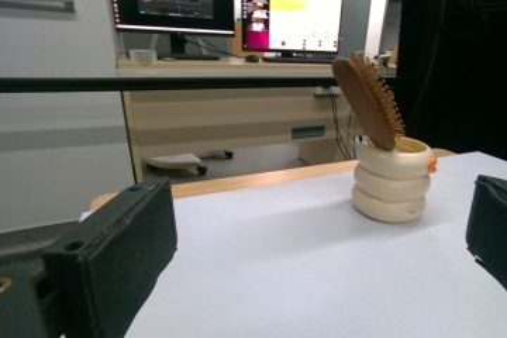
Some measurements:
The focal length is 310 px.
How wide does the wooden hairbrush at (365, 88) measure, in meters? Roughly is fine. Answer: about 0.05 m
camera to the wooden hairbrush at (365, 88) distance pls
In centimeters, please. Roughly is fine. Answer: about 34 cm
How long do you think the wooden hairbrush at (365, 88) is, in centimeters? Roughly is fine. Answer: about 12 cm
